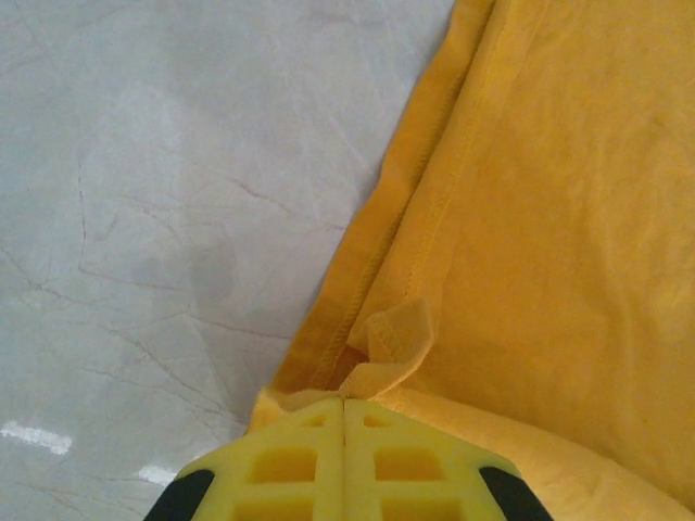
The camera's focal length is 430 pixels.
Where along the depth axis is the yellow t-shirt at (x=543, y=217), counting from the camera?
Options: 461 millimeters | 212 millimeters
212 millimeters
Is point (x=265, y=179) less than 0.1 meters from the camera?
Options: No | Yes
No
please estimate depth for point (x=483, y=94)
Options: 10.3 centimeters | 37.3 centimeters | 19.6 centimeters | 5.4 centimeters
19.6 centimeters
